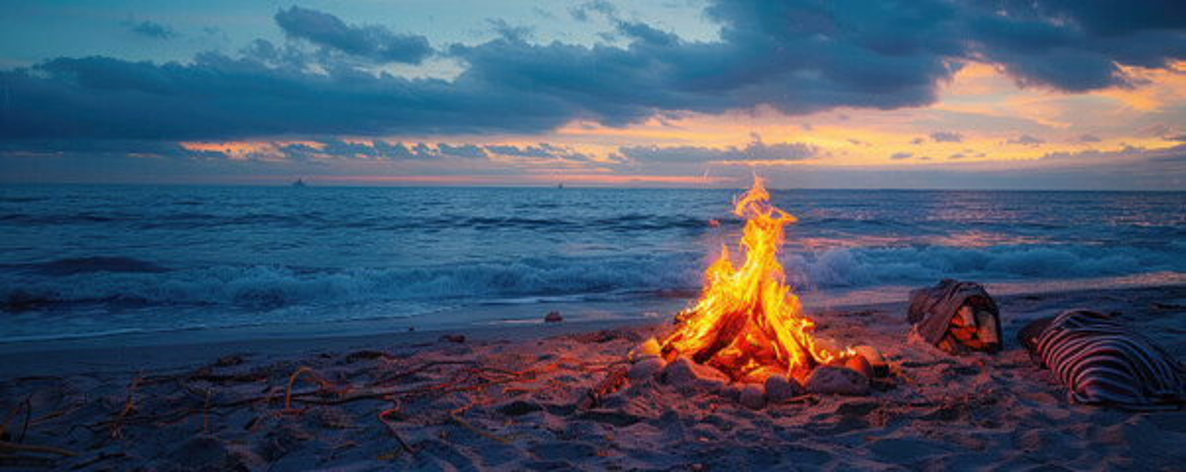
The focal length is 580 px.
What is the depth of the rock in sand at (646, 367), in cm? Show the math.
Edge pixels: (626, 374), (666, 361)
Physical size: about 37.9 cm
Size in the image = sqrt((666 - 626)^2 + (374 - 361)^2) = 42 px
Depth = focal length * physical size / size in the image = 580 * 37.9 / 42 = 523.4 cm
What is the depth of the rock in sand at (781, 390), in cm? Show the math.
Edge pixels: (763, 386), (797, 386)
Physical size: about 28.1 cm
Size in the image = 797 - 763 = 34 px
Depth = focal length * physical size / size in the image = 580 * 28.1 / 34 = 479.4 cm
